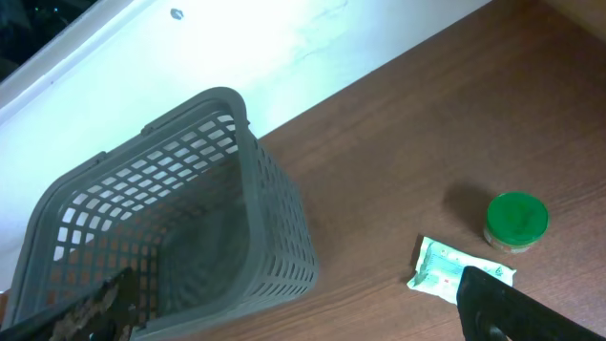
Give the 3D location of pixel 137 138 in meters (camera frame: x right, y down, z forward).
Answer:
(-0.261, -0.051, 0.484)

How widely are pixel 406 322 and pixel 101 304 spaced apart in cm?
48.6

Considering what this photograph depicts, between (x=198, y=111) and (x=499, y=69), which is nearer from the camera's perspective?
(x=198, y=111)

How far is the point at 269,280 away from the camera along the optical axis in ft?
1.174

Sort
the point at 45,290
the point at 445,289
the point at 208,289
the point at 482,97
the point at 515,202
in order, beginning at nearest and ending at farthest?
the point at 515,202 < the point at 445,289 < the point at 45,290 < the point at 482,97 < the point at 208,289

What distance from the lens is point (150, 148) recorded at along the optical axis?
49.5 centimetres

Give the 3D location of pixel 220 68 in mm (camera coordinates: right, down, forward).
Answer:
(-152, -189, 569)

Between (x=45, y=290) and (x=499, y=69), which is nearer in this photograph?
(x=45, y=290)

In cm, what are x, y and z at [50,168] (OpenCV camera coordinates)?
(-52.9, -0.4, 63.7)

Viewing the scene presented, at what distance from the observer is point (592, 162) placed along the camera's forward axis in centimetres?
45.2

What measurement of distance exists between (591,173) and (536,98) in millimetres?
146

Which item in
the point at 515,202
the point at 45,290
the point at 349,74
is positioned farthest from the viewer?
the point at 349,74

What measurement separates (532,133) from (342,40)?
36.7 cm

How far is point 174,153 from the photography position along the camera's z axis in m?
0.515

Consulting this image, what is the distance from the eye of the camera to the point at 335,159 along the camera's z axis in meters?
0.638

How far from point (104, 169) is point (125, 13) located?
24.9 cm

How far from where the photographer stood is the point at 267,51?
1.873 ft

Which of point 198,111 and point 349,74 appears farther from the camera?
point 349,74

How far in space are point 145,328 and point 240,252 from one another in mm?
274

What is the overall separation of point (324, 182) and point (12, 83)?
57.9cm

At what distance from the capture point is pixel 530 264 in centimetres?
43.4

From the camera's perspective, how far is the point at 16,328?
6.1 cm

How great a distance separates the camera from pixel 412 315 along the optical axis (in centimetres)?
46.9
